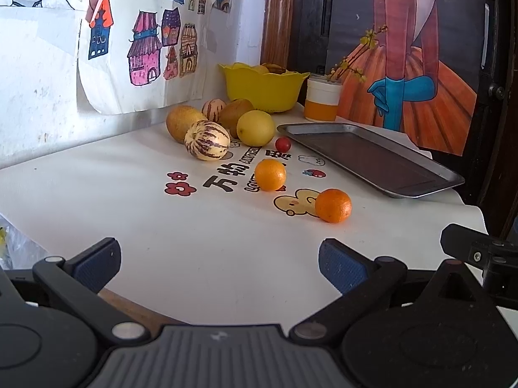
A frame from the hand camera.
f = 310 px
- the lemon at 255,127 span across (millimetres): 56
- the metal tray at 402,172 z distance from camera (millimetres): 398
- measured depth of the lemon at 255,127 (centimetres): 43
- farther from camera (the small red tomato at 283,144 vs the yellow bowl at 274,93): yellow bowl
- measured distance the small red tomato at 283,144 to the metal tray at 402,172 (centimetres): 18
